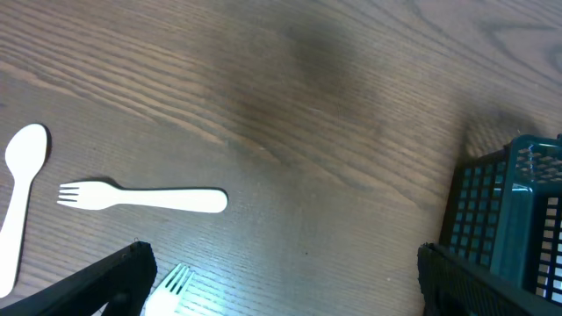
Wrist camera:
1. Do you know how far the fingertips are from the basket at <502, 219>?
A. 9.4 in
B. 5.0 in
A
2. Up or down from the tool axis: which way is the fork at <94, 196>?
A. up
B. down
B
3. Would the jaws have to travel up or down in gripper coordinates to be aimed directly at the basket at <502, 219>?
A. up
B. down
B
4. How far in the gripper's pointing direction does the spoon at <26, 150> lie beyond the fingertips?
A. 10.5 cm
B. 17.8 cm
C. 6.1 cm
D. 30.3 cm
B
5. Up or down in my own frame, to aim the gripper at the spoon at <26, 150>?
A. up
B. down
B
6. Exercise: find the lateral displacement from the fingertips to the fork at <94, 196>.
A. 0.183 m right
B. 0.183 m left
B
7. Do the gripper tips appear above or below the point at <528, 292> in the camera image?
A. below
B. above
B
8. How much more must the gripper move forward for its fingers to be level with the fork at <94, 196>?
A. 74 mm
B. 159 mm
B
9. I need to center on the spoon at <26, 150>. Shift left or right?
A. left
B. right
A
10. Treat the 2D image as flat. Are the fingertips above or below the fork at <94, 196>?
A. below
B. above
A
